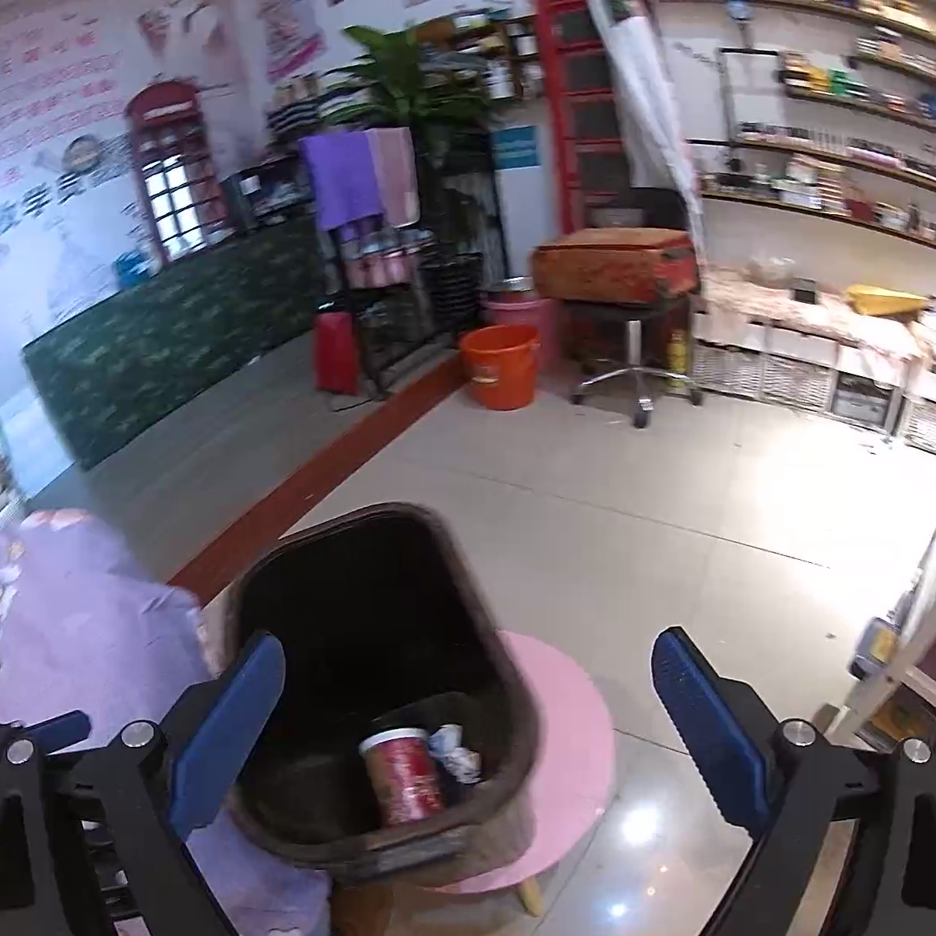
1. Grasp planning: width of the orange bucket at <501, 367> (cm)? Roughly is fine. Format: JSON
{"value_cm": 29}
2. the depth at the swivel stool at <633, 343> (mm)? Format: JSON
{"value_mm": 1603}
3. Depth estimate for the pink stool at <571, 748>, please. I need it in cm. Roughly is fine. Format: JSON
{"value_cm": 50}
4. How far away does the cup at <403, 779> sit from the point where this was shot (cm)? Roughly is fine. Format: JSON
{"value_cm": 43}
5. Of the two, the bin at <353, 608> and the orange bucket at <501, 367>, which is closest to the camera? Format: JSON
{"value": "bin"}
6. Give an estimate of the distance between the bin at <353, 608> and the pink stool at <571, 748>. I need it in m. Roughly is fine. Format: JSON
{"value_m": 0.29}
